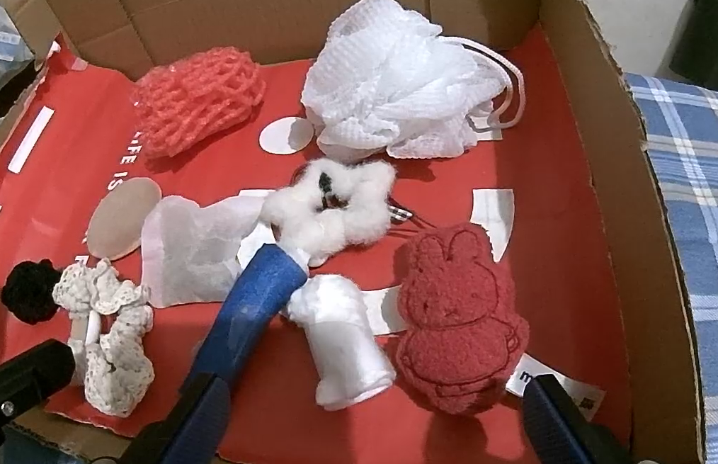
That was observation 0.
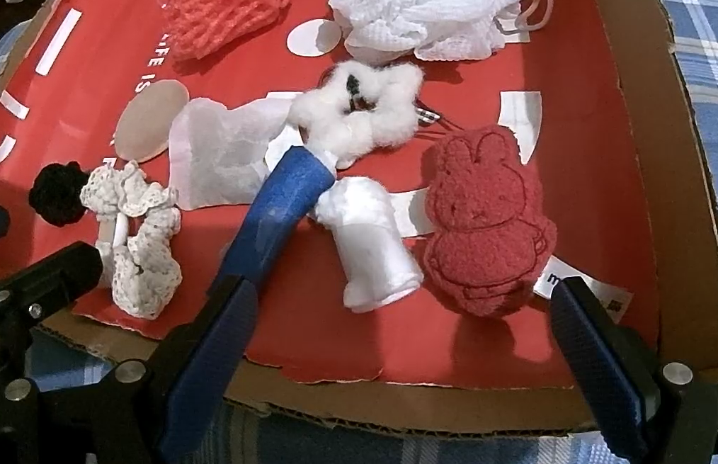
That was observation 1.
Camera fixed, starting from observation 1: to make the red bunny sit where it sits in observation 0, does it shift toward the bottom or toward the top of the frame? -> toward the bottom
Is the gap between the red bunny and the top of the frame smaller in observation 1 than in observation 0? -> yes
